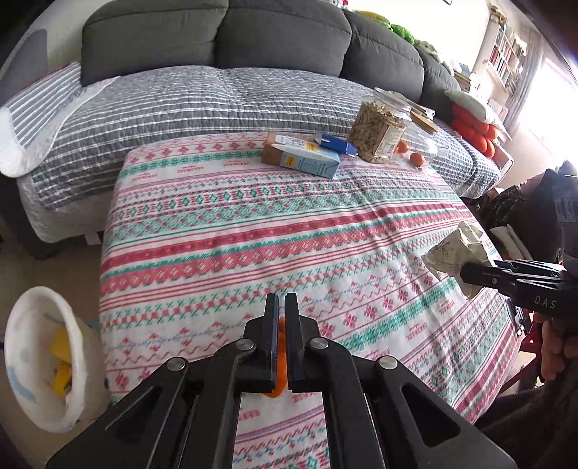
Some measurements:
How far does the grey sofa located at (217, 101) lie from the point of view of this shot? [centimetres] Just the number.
37.0
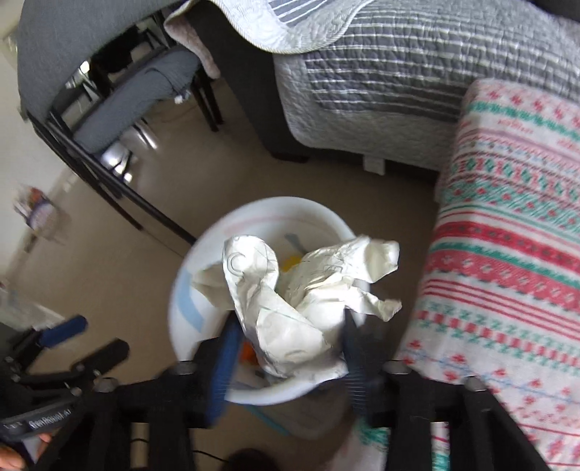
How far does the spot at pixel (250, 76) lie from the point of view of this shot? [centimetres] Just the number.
49.6
